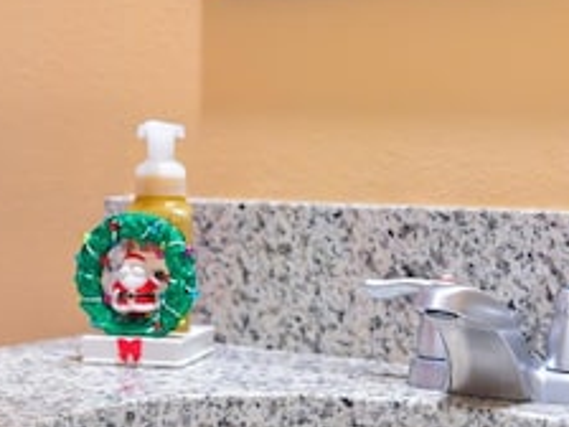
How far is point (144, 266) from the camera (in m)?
0.916
